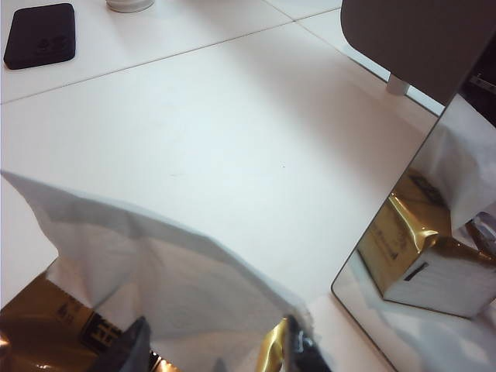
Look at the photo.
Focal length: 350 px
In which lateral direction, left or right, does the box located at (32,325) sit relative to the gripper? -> left
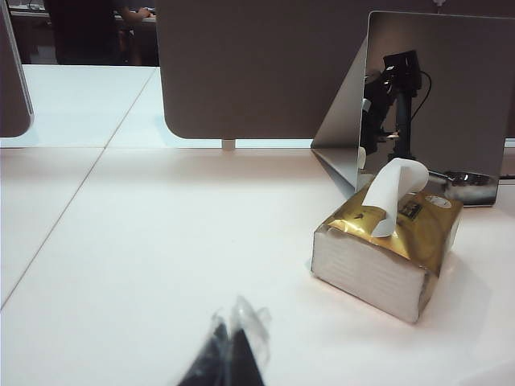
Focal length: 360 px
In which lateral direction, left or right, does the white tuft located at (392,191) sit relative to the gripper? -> right
